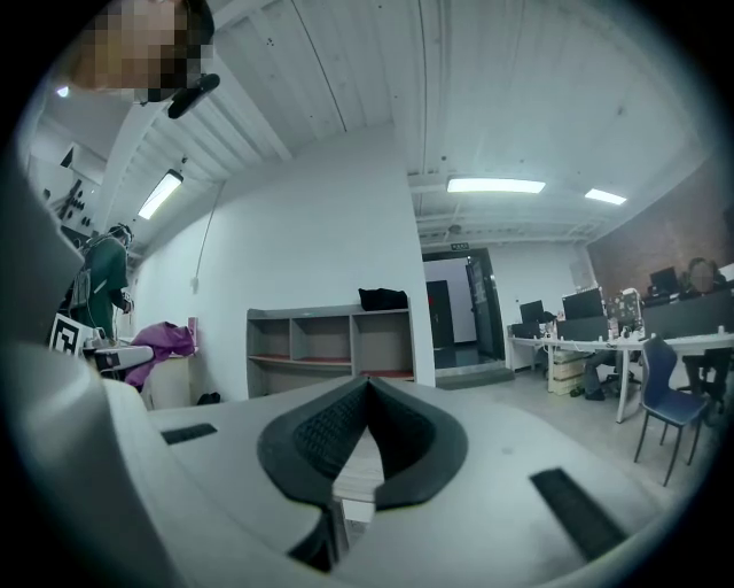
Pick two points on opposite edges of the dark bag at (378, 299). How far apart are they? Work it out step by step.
True span ≈ 21.1 cm
Opposite edges: (360, 299), (406, 299)
Span in the image = 406 - 360 = 46 px
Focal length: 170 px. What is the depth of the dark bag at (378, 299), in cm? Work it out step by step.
Depth = focal length × true span / span in the image = 170 × 21.1 / 46 = 78.0 cm
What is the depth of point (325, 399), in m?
0.074
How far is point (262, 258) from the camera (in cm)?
111.0
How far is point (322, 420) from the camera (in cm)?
6.3
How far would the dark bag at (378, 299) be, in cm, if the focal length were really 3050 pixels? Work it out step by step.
Depth = focal length × true span / span in the image = 3050 × 21.1 / 46 = 1399.0 cm
